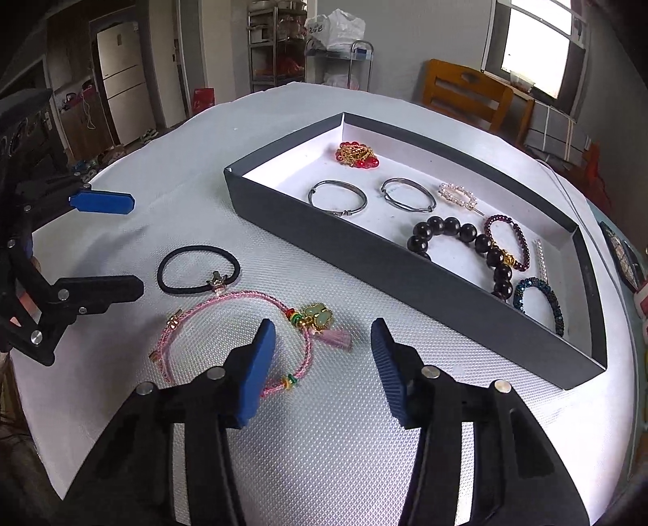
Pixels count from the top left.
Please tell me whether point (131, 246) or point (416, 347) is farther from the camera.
point (131, 246)

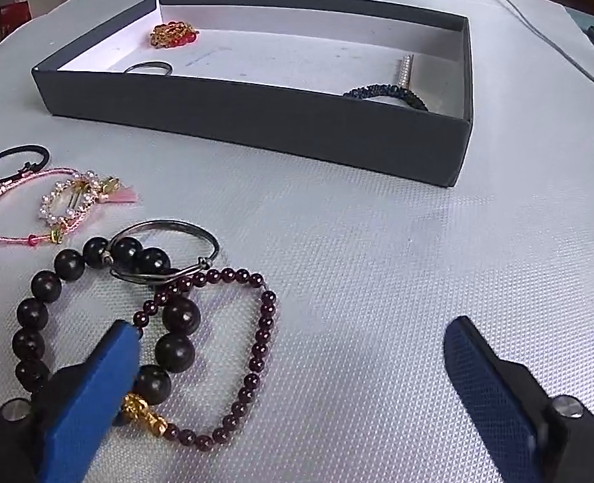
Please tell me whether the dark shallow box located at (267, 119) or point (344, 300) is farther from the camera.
dark shallow box located at (267, 119)

